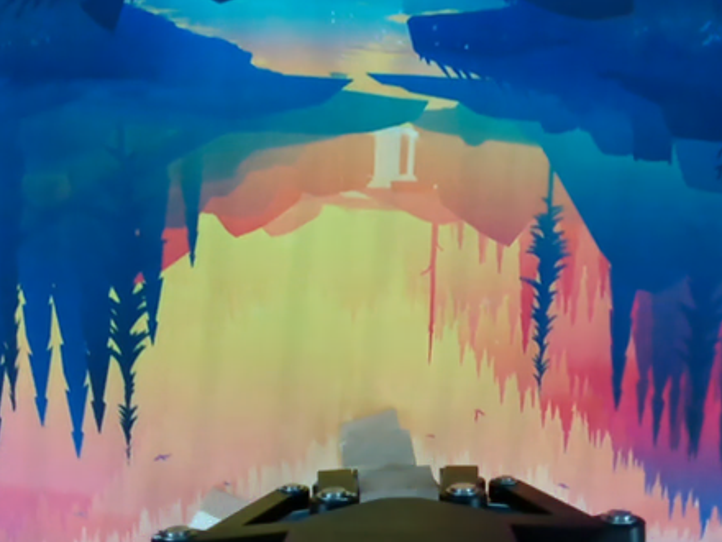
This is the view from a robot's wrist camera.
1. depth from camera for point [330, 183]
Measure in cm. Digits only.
37.1
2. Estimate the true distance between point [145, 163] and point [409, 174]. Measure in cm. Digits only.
12.9
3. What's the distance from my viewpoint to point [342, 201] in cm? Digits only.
37.3
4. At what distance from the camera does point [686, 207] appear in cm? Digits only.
37.6
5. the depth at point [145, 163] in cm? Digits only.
36.9
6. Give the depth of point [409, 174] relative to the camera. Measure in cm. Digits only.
37.2
